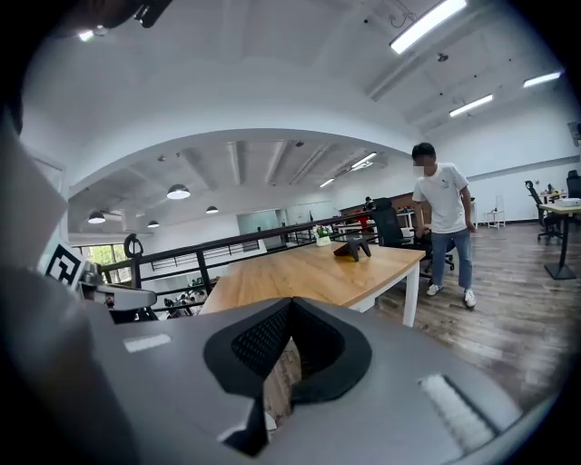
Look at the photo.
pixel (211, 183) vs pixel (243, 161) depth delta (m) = 0.7
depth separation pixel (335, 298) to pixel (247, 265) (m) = 0.6
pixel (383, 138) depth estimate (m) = 1.9
